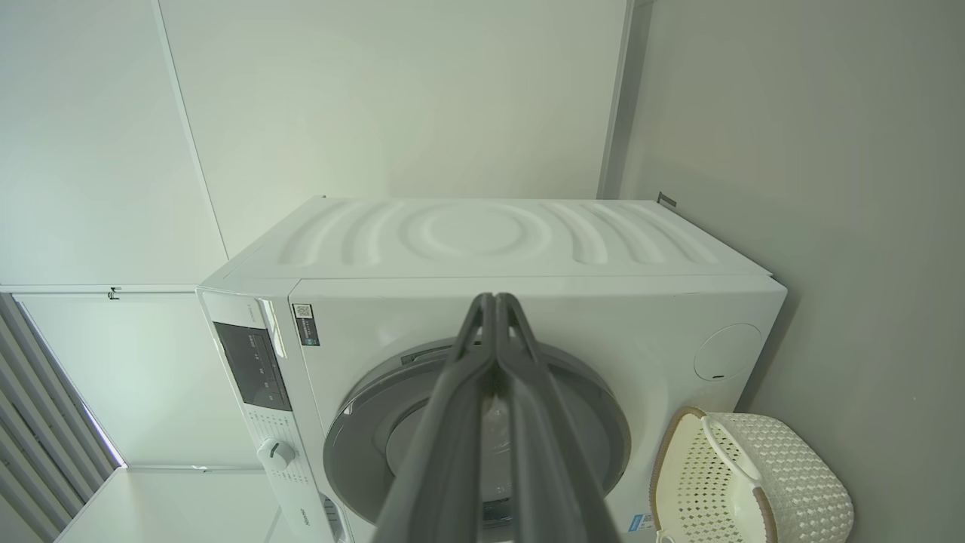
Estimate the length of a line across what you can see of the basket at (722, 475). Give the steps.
Real size: about 26.0 cm
Opposite edges: (653, 475), (835, 475)
Size in the image = 835 - 653 = 182 px
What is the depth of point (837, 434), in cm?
42.2
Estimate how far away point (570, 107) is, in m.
0.93
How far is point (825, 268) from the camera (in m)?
0.44
